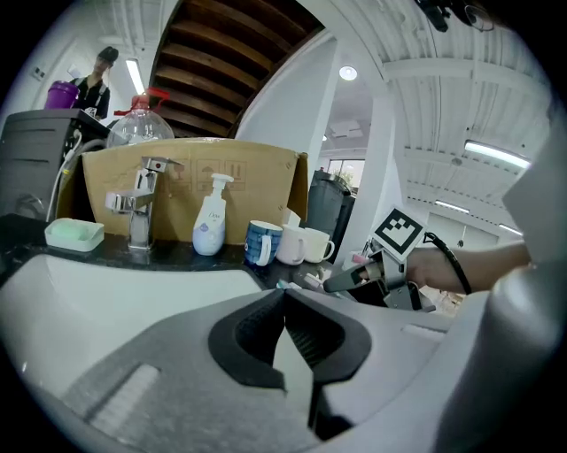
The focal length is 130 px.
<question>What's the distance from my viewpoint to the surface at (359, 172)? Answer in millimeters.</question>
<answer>About 3495 millimeters.</answer>
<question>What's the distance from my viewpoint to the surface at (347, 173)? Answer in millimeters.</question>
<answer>About 3764 millimeters.</answer>
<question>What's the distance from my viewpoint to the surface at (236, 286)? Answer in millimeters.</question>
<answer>About 208 millimeters.</answer>
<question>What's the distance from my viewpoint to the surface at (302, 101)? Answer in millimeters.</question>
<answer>About 798 millimeters.</answer>
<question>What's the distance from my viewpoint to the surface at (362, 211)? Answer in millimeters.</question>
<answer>About 1244 millimeters.</answer>
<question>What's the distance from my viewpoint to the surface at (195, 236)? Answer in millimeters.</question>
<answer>About 243 millimeters.</answer>
